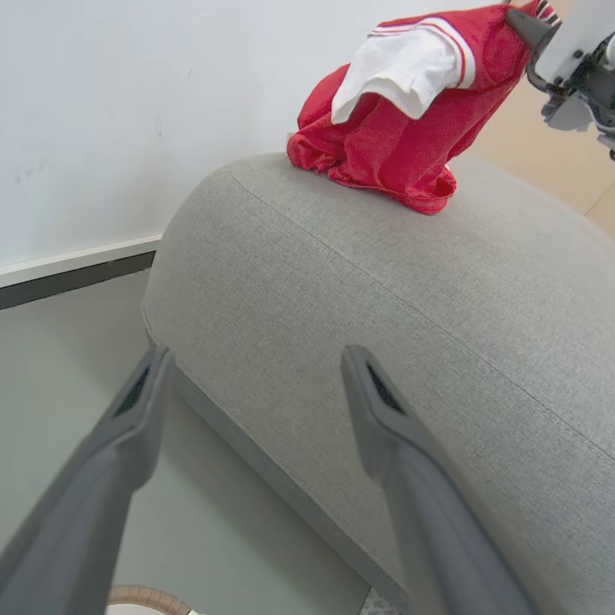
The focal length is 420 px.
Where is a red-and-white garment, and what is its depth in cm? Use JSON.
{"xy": [392, 128], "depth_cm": 39.0}
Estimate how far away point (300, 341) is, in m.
0.38
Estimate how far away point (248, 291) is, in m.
0.40
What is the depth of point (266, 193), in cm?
41.3
